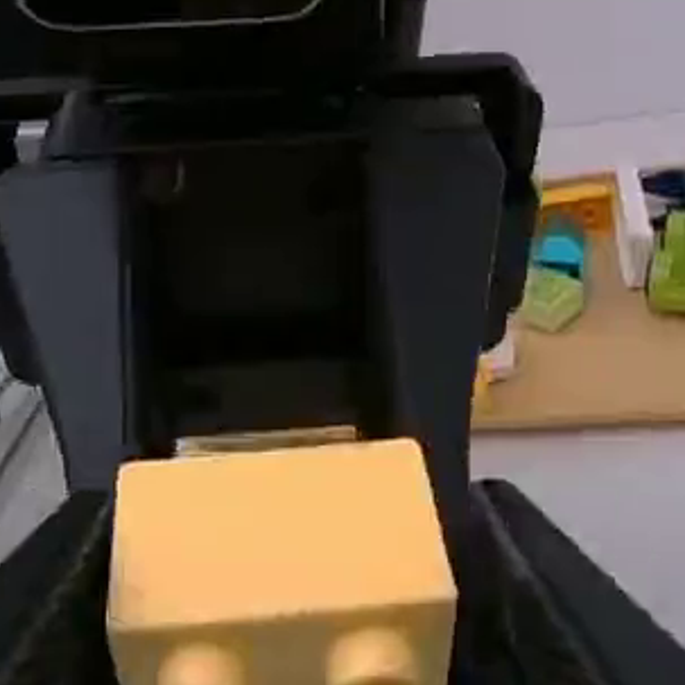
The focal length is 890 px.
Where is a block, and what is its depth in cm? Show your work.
Position in the image: (279, 555)
Opposite edges: (109, 591), (455, 591)
Apparent size = 455 − 109 = 346 px
True size ≈ 3.1 cm
Distance = focal length × true size ÷ apparent size = 890 × 3.1 ÷ 346 = 8.0 cm
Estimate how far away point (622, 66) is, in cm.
76.5
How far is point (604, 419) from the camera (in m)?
0.472
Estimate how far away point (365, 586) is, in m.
0.079
